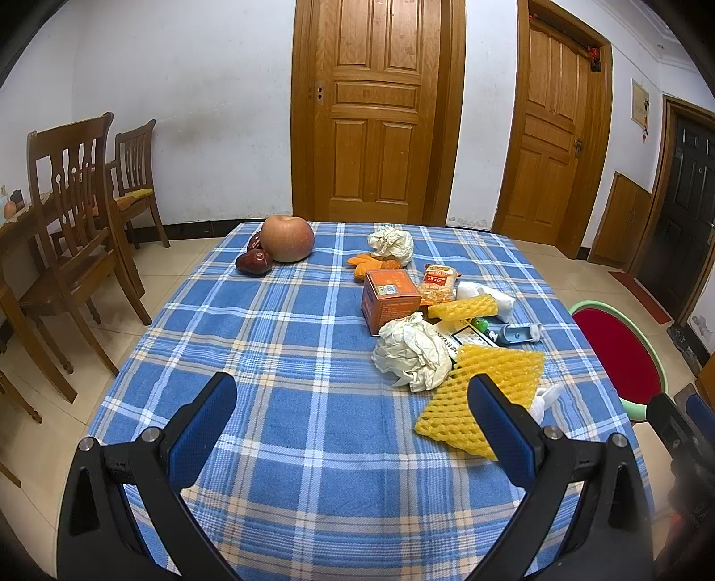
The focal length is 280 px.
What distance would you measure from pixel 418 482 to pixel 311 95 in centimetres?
184.7

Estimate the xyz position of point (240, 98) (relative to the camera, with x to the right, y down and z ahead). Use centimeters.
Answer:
(-65.5, -113.7, 117.8)

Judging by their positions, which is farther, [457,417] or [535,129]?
[535,129]

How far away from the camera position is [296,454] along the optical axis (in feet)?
0.550

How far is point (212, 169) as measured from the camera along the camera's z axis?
1431 mm

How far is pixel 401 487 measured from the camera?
0.490ft

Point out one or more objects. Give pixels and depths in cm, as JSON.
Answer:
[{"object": "orange box", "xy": [390, 301], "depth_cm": 24.2}, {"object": "apple", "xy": [287, 238], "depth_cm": 34.8}]

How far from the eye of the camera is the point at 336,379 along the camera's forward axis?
0.225 meters

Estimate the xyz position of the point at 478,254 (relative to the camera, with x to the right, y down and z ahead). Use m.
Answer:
(0.207, -0.070, 0.424)

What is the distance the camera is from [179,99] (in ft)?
3.639

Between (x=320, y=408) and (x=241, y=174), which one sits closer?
(x=320, y=408)

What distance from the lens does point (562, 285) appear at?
56.88 inches

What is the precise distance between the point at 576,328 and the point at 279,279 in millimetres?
403

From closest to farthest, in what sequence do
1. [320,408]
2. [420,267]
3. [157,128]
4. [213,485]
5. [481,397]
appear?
[481,397] < [213,485] < [320,408] < [420,267] < [157,128]

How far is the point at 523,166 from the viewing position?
62.29 inches

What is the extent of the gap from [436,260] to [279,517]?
37.6cm

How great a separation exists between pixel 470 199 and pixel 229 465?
1804 mm

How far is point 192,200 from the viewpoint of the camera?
1544mm
